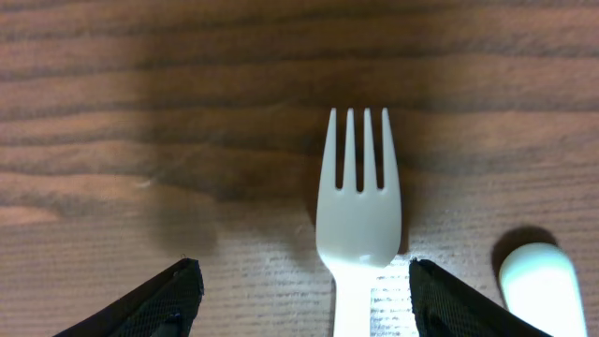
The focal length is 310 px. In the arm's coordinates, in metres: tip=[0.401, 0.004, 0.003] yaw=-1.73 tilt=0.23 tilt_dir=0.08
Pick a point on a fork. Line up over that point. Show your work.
Fork: at (358, 215)
Going straight down, the gripper lands at: (300, 255)
Gap right in the picture ≈ 0.018 m
Gap up in the picture ≈ 0.018 m
Picture right, in the arm's axes = (cos(yaw), sin(yaw)) = (cos(-1.73), sin(-1.73)) = (-0.159, -0.987)
Picture up, in the arm's axes = (-sin(yaw), cos(yaw)) = (0.987, -0.159)
Move = gap right · picture right + gap up · picture up = 0.018 · (-0.159, -0.987) + 0.018 · (0.987, -0.159) = (0.015, -0.021) m
Goal = tip + move = (0.401, 0.004) + (0.015, -0.021) = (0.416, -0.017) m
Length of the move = √(0.015² + (-0.021)²) = 0.026 m
Lined up before the move (within 0.02 m)? 0.026 ≥ 0.02, so no
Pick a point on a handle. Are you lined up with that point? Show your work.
Handle: at (352, 300)
Going straight down, the gripper lands at: (300, 255)
Gap right in the picture ≈ 0.019 m
Gap up in the picture ≈ -0.017 m
Picture right, in the arm's axes = (cos(yaw), sin(yaw)) = (cos(-1.73), sin(-1.73)) = (-0.159, -0.987)
Picture up, in the arm's axes = (-sin(yaw), cos(yaw)) = (0.987, -0.159)
Move = gap right · picture right + gap up · picture up = 0.019 · (-0.159, -0.987) + (-0.017) · (0.987, -0.159) = (-0.020, -0.016) m
Goal = tip + move = (0.401, 0.004) + (-0.020, -0.016) = (0.381, -0.012) m
Length of the move = √((-0.020)² + (-0.016)²) = 0.026 m
Lined up (within 0.02 m)? 0.026 ≥ 0.02, so no
